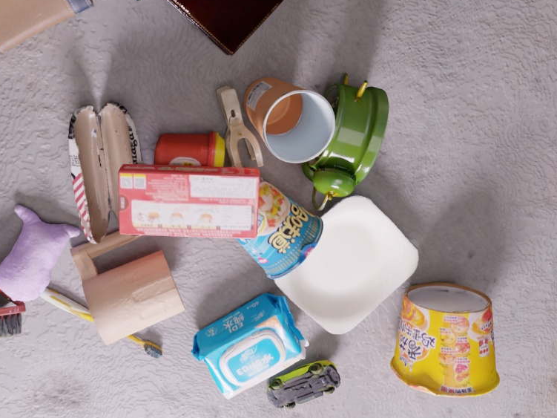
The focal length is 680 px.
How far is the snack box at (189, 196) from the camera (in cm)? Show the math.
Endpoints: (118, 199), (258, 204)
True size ≈ 15.3 cm
Size in pixels = √((258 - 118)² + (204 - 199)²) = 140 px
Depth = focal length × true size / size in pixels = 680 × 15.3 / 140 = 74.3 cm
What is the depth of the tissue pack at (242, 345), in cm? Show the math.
Endpoints: (193, 356), (287, 302)
True size ≈ 14.2 cm
Size in pixels = √((287 - 193)² + (356 - 302)²) = 108 px
Depth = focal length × true size / size in pixels = 680 × 14.2 / 108 = 89.4 cm
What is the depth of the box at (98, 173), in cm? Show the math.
Endpoints: (78, 108), (99, 242)
True size ≈ 15.4 cm
Size in pixels = √((99 - 78)² + (242 - 108)²) = 136 px
Depth = focal length × true size / size in pixels = 680 × 15.4 / 136 = 77.0 cm
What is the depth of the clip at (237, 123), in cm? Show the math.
Endpoints: (219, 87), (243, 166)
True size ≈ 9.8 cm
Size in pixels = √((243 - 219)² + (166 - 87)²) = 83 px
Depth = focal length × true size / size in pixels = 680 × 9.8 / 83 = 80.3 cm
